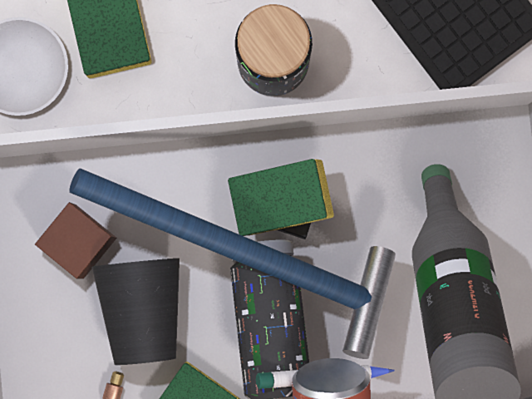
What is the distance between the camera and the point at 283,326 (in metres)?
1.396

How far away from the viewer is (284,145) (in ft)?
4.964

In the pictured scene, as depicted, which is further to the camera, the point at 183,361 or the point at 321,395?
the point at 183,361

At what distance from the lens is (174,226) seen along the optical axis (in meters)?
1.344

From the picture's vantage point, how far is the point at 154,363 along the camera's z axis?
4.923ft

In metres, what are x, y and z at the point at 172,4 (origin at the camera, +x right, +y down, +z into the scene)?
(-0.099, -0.207, 1.525)

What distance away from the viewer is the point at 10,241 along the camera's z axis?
1.508 metres

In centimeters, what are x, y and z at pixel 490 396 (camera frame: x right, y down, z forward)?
(19.9, 17.5, 127.7)

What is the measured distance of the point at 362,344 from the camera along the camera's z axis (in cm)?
140.3

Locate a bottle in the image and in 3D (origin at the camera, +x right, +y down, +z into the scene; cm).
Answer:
(460, 301), at (17.8, 9.3, 131.0)

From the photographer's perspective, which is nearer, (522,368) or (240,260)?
(240,260)

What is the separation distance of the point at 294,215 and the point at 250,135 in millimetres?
136

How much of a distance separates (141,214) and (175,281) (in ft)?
0.447

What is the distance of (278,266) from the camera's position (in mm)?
1382

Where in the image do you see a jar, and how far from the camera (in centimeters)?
(273, 49), 138.4 centimeters

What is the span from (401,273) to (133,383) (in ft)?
0.995

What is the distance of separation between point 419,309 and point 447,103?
0.736 ft

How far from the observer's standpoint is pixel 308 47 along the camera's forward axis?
4.547ft

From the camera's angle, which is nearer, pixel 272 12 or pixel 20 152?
pixel 272 12
